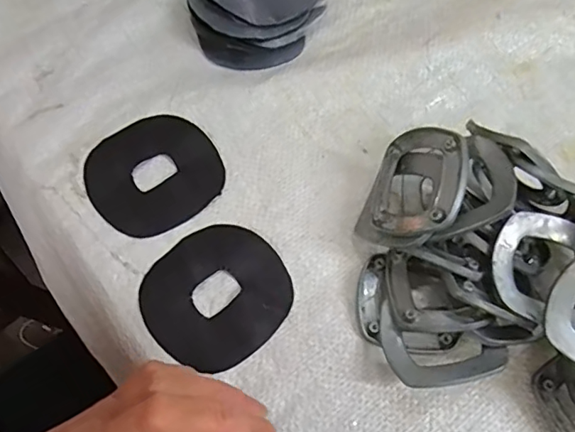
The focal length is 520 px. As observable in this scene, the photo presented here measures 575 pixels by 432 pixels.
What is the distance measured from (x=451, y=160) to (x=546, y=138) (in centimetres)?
11.8

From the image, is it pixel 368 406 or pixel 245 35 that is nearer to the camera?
pixel 368 406

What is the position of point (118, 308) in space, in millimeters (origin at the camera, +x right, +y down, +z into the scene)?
(-97, 52, 298)

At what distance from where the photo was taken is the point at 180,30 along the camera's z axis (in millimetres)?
385

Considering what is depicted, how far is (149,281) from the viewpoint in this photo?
0.990ft

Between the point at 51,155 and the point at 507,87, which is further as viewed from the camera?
the point at 507,87

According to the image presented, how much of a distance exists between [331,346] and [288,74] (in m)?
0.187

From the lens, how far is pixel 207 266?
12.04 inches

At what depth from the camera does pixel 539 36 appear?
0.375 metres

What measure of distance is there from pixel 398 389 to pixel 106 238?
18.9 cm

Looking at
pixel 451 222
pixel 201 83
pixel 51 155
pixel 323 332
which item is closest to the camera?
pixel 451 222

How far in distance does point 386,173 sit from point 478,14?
163 mm

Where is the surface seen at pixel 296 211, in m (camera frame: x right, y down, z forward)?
(0.006, -0.003, 0.327)

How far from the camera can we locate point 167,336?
290 millimetres

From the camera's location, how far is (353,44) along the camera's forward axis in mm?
380

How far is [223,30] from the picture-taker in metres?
0.357

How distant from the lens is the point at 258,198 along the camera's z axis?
1.080 feet

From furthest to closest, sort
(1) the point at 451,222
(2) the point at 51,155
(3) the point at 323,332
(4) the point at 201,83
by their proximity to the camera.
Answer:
(4) the point at 201,83 > (2) the point at 51,155 > (3) the point at 323,332 > (1) the point at 451,222

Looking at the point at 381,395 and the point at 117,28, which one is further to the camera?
the point at 117,28

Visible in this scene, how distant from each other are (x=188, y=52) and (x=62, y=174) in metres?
0.125

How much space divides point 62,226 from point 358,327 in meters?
0.186

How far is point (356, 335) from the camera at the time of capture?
29.5 cm

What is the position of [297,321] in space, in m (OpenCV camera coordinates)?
(0.006, 0.060, 0.297)
